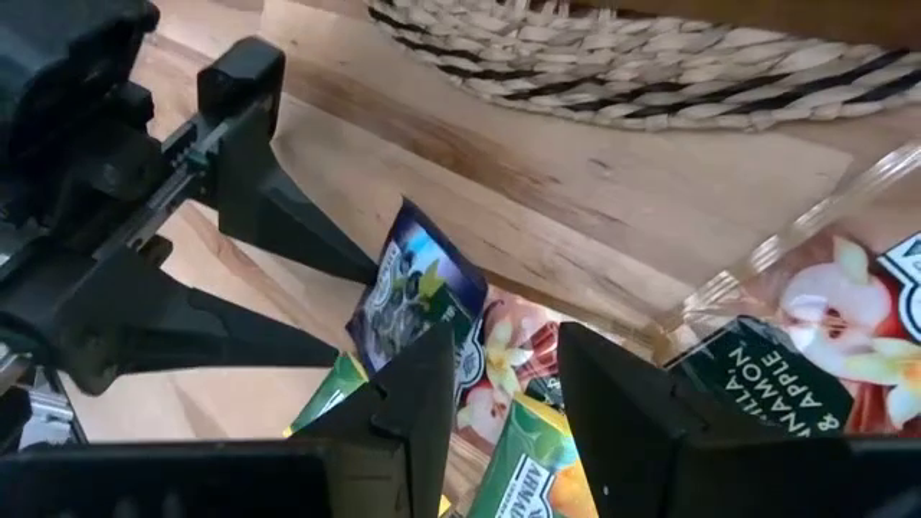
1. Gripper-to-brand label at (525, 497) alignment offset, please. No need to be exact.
6mm right, 62mm down
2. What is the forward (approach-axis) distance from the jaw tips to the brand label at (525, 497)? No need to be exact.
12mm
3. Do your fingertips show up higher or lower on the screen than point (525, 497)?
higher
